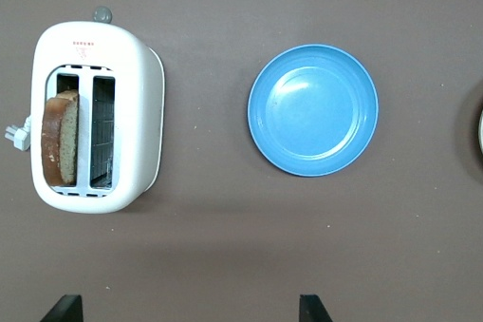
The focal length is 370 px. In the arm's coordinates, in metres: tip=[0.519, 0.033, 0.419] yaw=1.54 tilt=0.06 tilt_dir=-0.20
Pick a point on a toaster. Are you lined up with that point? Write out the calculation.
Toaster: at (131, 122)
Spot straight below the gripper: (212, 162)
Gap right in the image ~ -0.086 m
Gap up in the image ~ 0.072 m
Image right, in the arm's axes = (cos(yaw), sin(yaw)) = (cos(1.54), sin(1.54)) = (0.031, 1.000)
Image up, in the arm's axes = (-sin(yaw), cos(yaw)) = (-1.000, 0.031)
Move = gap right * image right + gap up * image up = -0.086 * (0.031, 1.000) + 0.072 * (-1.000, 0.031) = (-0.075, -0.084) m
Goal = tip + move = (0.519, 0.033) + (-0.075, -0.084) = (0.444, -0.051) m
Length of the move = sqrt((-0.075)**2 + (-0.084)**2) = 0.113 m
Lined up (within 0.02 m)? 0.113 >= 0.02, so no
